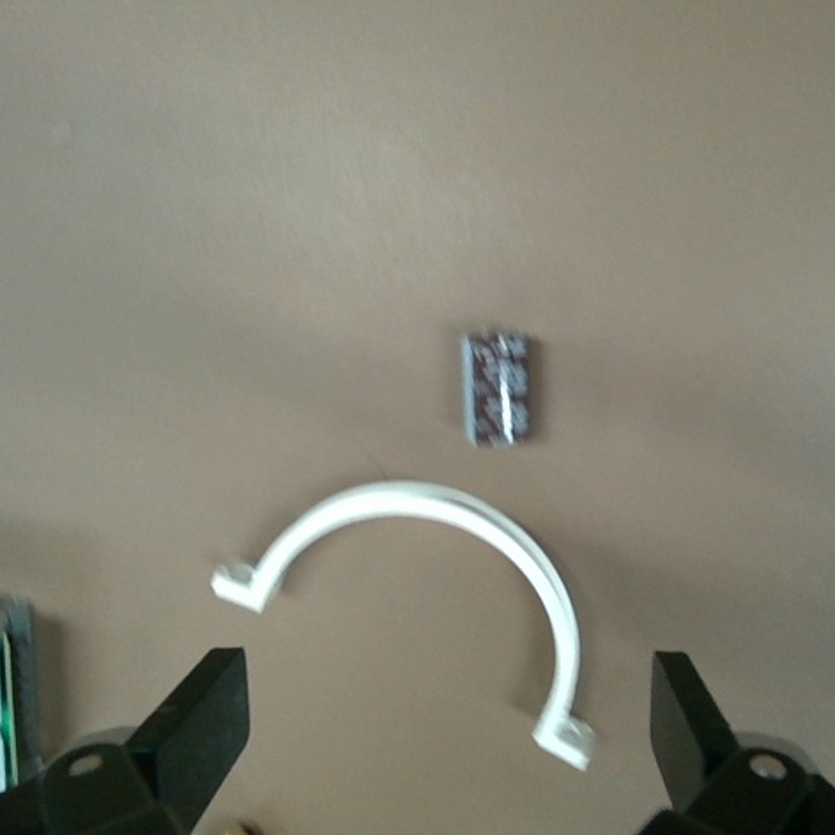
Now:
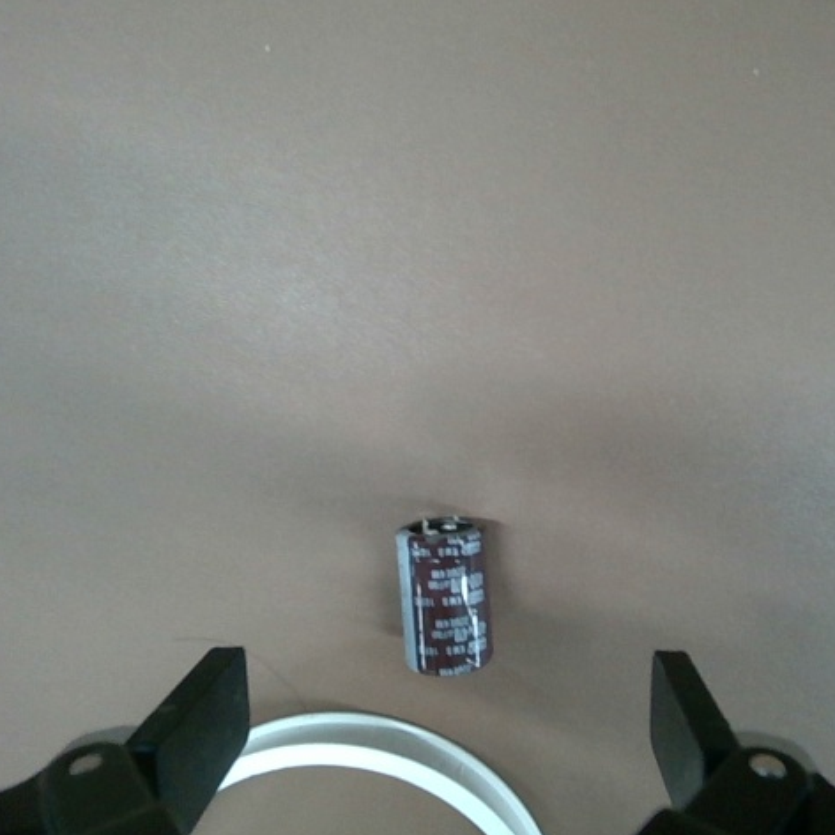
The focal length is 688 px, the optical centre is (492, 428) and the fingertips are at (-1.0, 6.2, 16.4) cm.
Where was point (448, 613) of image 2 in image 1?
[500, 400]
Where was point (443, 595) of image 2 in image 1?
[496, 385]
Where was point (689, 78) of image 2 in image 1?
out of view
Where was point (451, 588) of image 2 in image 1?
[504, 381]
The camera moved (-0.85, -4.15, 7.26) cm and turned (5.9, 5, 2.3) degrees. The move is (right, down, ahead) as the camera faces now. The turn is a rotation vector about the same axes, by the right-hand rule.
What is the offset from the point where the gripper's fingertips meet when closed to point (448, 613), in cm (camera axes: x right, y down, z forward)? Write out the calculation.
Match in image 1: (500, 400)
Lens distortion: small
Corrected for the turn = (500, 400) rotated by (-5.9, -5, -2.3) degrees = (440, 472)
Parallax in y = 472 − 613 = -141 px
Pixels from centre = 472 − 428 = 44 px
Depth = (focal length × move down − pixels from centre × move ahead) / parallax = (688 × (-4.15) − 44 × 7.26) / (-141) = (-2855.2 − 319.44) / (-141) = -3174.64 / (-141) = 22.5 cm
Right of the camera = (x − centre x) × depth / focal length = (448 − 492) × 22.5 / 688 = -1.4 cm
Down from the camera = (y − centre y) × depth / focal length = (613 − 428) × 22.5 / 688 = 6.1 cm
From the fingertips = (right, down, depth) − fingertips = (-1.4, 6.1, 22.5) − (-1.0, 6.2, 16.4) = (-0.4, -0.1, 6.1) cm
Would the fingertips close on that exact spot? no
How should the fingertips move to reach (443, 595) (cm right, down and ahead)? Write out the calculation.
Match in image 1: (496, 385)
Lens distortion: small
Corrected for the turn = (496, 385) rotated by (-5.9, -5, -2.3) degrees = (436, 457)
Parallax in y = 457 − 595 = -138 px
Pixels from centre = 457 − 428 = 29 px
Depth = (focal length × move down − pixels from centre × move ahead) / parallax = (688 × (-4.15) − 29 × 7.26) / (-138) = (-2855.2 − 210.54) / (-138) = -3065.74 / (-138) = 22.2 cm
Right of the camera = (x − centre x) × depth / focal length = (443 − 492) × 22.2 / 688 = -1.6 cm
Down from the camera = (y − centre y) × depth / focal length = (595 − 428) × 22.2 / 688 = 5.4 cm
From the fingertips = (right, down, depth) − fingertips = (-1.6, 5.4, 22.2) − (-1.0, 6.2, 16.4) = (-0.6, -0.8, 5.8) cm
Would the fingertips close on that exact spot? no
